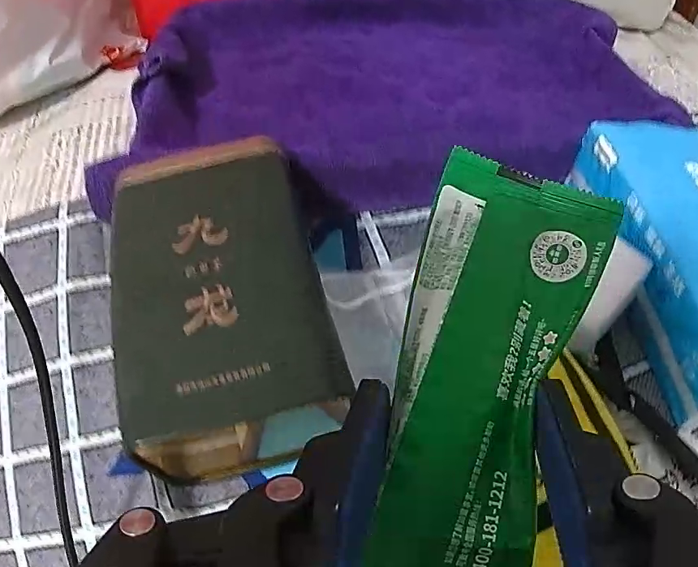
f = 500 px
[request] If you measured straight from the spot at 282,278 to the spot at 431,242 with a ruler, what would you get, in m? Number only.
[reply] 0.058
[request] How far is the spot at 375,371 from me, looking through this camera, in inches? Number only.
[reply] 8.4
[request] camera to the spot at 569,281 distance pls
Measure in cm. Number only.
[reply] 12.6
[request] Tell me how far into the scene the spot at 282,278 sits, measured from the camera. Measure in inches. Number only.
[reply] 6.7
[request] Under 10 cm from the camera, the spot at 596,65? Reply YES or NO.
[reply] NO
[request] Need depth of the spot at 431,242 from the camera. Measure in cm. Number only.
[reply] 13.5
